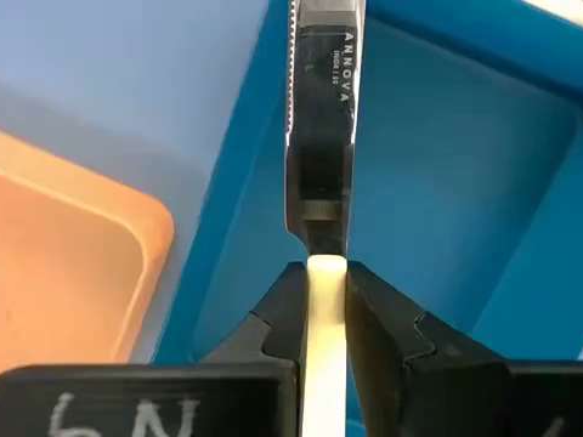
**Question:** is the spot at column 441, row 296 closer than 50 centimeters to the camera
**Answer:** yes

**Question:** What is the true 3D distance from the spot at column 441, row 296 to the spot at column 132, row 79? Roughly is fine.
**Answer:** approx. 22 centimeters

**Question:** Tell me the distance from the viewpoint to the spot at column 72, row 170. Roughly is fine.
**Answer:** approx. 23 centimeters

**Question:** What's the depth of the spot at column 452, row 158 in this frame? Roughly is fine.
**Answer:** approx. 22 centimeters

